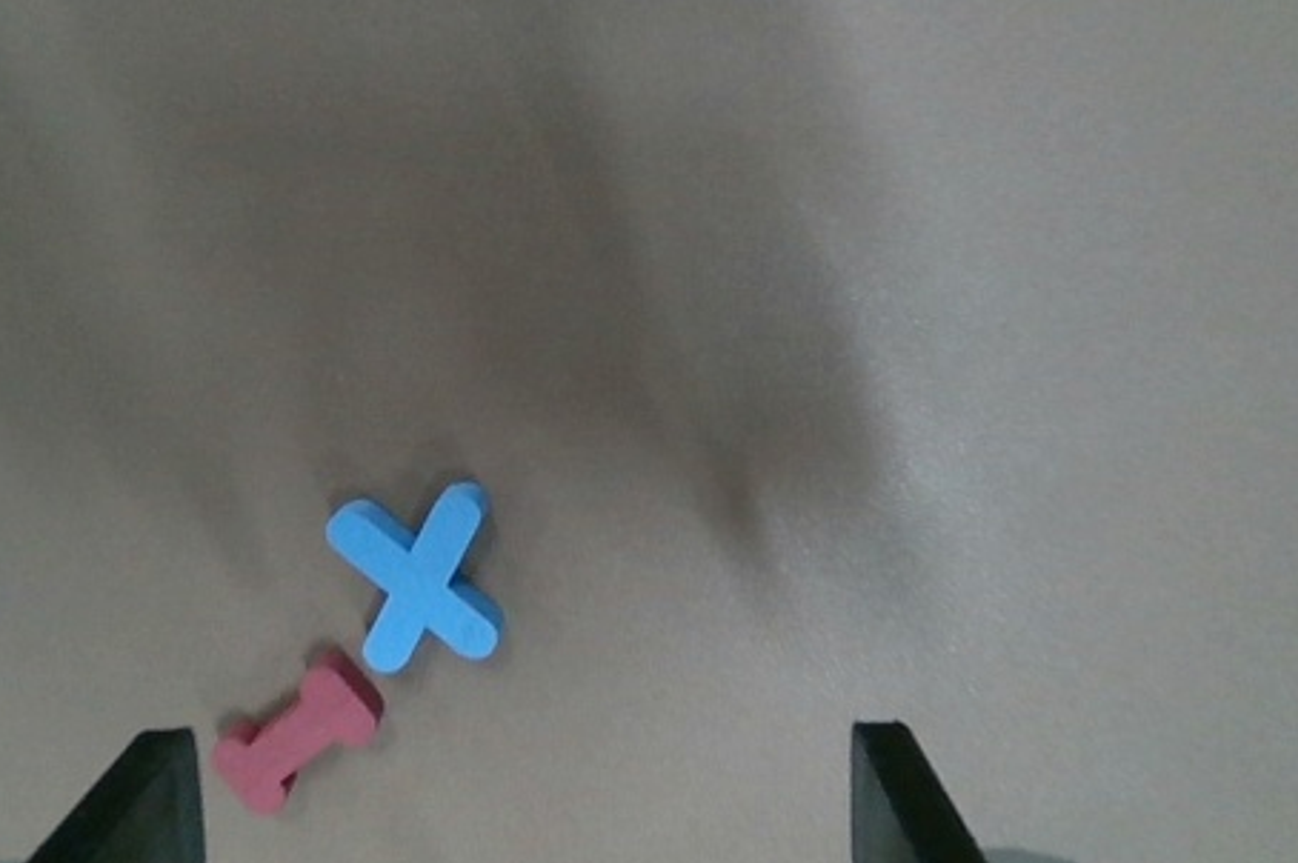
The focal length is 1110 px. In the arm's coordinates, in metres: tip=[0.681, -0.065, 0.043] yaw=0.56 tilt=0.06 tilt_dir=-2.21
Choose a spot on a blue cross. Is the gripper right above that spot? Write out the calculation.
Blue cross: at (407, 564)
Spot straight below the gripper: (554, 624)
Gap right in the image ≈ -0.026 m
Gap up in the image ≈ 0.014 m
Image right, in the arm's axes = (cos(yaw), sin(yaw)) = (cos(0.56), sin(0.56)) = (0.847, 0.531)
Image up, in the arm's axes = (-sin(yaw), cos(yaw)) = (-0.531, 0.847)
Move = gap right · image right + gap up · image up = -0.026 · (0.847, 0.531) + 0.014 · (-0.531, 0.847) = (-0.029, -0.002) m
Goal = tip + move = (0.681, -0.065) + (-0.029, -0.002) = (0.652, -0.067) m
Length of the move = √((-0.029)² + (-0.002)²) = 0.029 m
Lined up (within 0.02 m)? 0.029 ≥ 0.02, so no
